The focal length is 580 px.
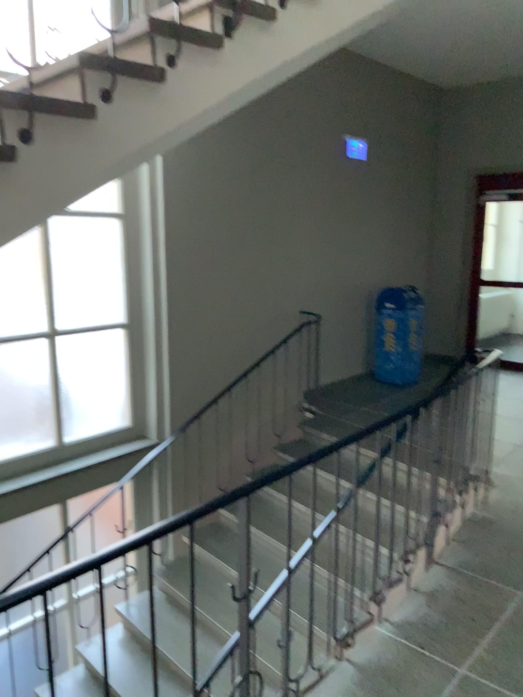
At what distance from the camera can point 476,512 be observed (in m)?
3.56

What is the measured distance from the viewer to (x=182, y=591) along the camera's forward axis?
4188mm

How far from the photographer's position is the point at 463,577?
2848 mm

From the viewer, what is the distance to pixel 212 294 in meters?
4.90

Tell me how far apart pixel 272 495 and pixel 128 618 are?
1.39m

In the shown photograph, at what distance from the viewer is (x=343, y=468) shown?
460cm

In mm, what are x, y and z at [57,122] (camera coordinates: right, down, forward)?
(-690, -741, 1968)

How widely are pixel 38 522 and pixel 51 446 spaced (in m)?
0.56

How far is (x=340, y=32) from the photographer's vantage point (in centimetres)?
261

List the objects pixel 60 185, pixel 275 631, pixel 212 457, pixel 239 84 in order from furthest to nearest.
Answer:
pixel 212 457 → pixel 275 631 → pixel 239 84 → pixel 60 185

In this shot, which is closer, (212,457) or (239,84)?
(239,84)

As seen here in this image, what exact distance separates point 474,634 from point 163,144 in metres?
2.37

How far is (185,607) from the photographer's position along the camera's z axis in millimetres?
4047

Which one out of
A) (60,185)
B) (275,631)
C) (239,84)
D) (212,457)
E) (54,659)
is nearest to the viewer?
(60,185)

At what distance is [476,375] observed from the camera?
3596 millimetres

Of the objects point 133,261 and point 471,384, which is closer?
point 471,384

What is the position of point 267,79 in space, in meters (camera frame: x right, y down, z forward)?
(0.03, -1.16, 2.57)

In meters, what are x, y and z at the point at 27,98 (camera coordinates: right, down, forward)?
(-0.78, -0.81, 1.94)

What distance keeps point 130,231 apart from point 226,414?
1.67 metres

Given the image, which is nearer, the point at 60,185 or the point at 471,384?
the point at 60,185

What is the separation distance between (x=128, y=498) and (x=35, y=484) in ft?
2.59

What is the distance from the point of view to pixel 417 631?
8.07 ft

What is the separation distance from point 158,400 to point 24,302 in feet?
4.47
